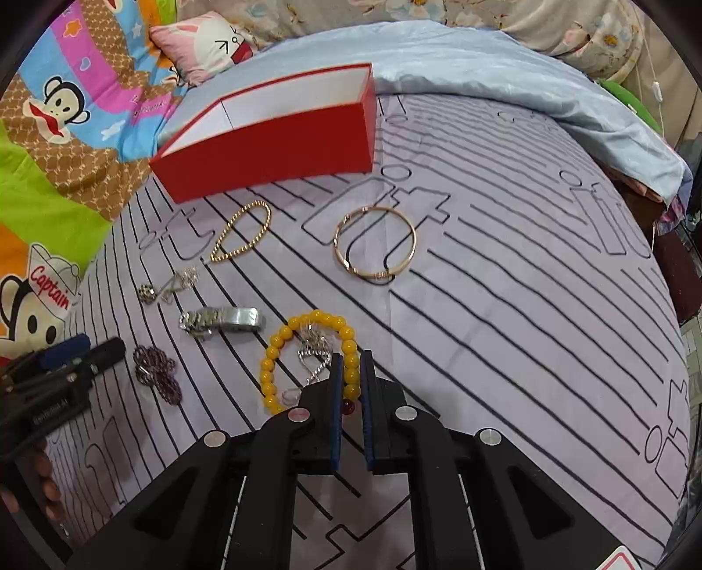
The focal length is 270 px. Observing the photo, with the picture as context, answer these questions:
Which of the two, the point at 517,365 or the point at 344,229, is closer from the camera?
the point at 517,365

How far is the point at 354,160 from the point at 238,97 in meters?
0.26

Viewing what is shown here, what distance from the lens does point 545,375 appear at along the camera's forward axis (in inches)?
4.49

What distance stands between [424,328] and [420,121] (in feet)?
0.80

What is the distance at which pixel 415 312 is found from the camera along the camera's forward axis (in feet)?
0.48

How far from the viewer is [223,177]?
0.734ft

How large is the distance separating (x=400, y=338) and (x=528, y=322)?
0.07 meters

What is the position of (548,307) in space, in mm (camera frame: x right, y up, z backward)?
(117, -7, -131)

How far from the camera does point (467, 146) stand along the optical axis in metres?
0.22

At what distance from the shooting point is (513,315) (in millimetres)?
134

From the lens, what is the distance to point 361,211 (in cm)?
19.1

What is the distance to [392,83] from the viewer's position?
29.3cm

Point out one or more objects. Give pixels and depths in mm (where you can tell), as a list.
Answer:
- silver charm [314, 347]: 147 mm
- yellow bead bracelet [272, 350]
- thin gold bangle [373, 274]
- dark purple bead chain [153, 373]
- gold bead bracelet [228, 254]
- silver watch [219, 320]: 150 mm

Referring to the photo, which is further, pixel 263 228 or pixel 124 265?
pixel 124 265

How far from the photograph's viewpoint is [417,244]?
0.556 ft

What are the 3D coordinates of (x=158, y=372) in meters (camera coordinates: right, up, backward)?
(-0.128, -0.052, -0.141)

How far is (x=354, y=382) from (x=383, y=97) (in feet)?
1.24

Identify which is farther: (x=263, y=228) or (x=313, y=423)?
(x=263, y=228)
